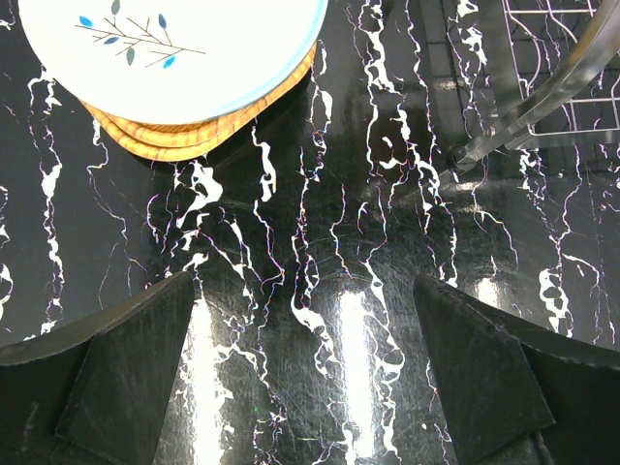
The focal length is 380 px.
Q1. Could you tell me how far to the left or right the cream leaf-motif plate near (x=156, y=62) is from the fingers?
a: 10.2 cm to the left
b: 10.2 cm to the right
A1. a

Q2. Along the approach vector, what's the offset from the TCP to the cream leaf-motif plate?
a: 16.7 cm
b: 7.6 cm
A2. a

